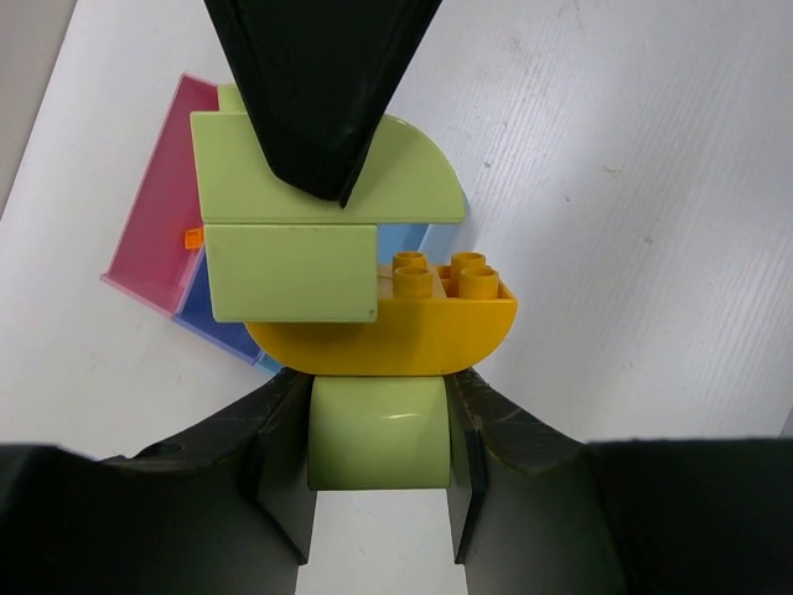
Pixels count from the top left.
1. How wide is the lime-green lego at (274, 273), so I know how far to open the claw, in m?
0.018 metres
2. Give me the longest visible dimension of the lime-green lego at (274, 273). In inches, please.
1.2 inches
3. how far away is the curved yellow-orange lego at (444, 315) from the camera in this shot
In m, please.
0.107 metres
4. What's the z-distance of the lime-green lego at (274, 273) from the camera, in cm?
8.9 centimetres
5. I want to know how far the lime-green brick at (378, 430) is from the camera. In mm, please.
106 millimetres
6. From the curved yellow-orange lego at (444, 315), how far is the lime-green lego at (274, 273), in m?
0.038 metres
